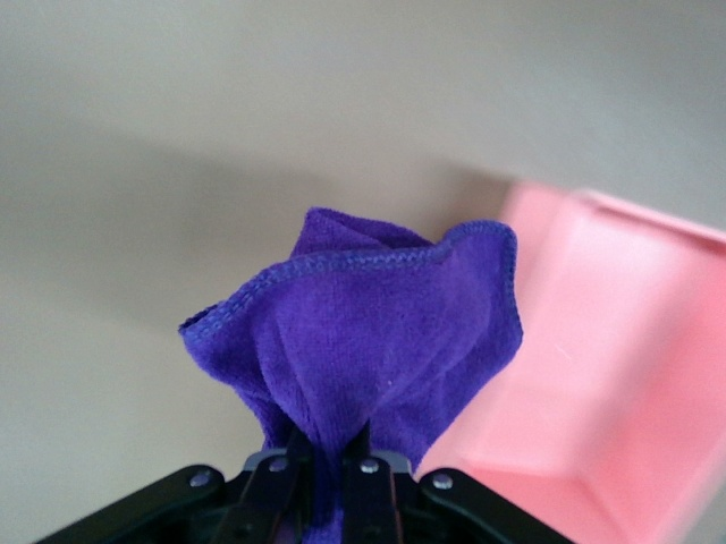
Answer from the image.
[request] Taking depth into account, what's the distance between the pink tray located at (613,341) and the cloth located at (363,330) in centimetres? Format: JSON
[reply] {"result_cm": 39.2}
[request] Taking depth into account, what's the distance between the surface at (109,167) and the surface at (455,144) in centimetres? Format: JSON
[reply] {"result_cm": 26.6}
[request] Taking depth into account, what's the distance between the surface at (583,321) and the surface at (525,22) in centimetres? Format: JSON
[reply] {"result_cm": 27.4}
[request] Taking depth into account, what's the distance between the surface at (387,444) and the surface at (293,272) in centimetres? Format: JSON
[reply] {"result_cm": 7.1}
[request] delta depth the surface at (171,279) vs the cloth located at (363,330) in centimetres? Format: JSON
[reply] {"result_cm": 22.0}
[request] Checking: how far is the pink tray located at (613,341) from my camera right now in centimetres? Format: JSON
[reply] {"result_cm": 44.3}
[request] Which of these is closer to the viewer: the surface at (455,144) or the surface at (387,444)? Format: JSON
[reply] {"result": "surface at (387,444)"}
